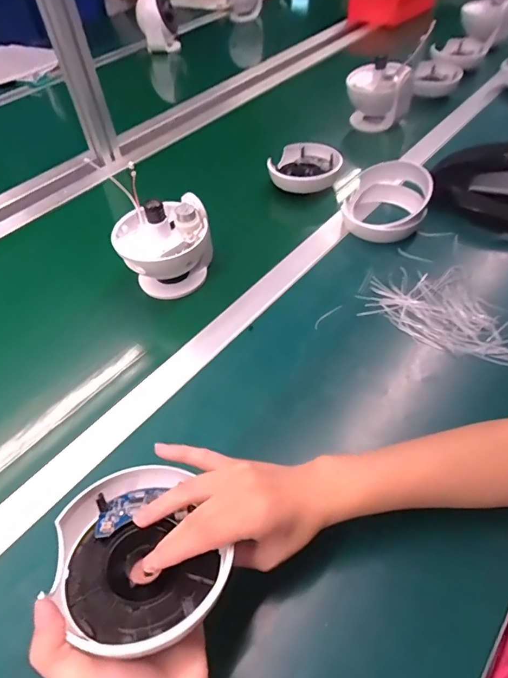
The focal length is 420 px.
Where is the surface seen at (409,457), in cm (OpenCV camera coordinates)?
(12.0, 9.3, 32.4)

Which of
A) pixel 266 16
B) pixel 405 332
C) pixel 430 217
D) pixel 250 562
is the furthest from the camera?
pixel 266 16

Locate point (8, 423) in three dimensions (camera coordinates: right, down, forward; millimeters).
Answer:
(-655, 230, 1113)

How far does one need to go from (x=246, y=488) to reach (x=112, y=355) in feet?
3.276

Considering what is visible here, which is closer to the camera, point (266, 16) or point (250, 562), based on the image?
point (250, 562)

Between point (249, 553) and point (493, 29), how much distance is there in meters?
1.359

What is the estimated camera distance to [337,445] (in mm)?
417

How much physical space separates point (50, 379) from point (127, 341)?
0.234 m

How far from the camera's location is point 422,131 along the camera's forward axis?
3.227 feet

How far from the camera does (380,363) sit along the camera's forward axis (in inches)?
18.60

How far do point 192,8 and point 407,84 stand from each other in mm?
1314

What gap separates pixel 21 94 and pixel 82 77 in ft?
1.723

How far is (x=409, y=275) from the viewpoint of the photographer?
56.8cm

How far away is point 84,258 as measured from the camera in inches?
39.30

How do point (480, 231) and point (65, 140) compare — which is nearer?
point (480, 231)

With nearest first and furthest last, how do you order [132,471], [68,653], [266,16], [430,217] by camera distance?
1. [68,653]
2. [132,471]
3. [430,217]
4. [266,16]

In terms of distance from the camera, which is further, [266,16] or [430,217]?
[266,16]

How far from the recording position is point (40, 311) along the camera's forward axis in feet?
3.494

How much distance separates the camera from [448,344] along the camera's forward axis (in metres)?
0.484

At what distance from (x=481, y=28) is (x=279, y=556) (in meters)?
1.347

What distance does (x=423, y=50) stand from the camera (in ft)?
2.779

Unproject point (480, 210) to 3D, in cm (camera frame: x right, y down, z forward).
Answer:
(32.1, -18.0, 61.4)

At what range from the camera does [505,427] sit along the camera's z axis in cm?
33.9
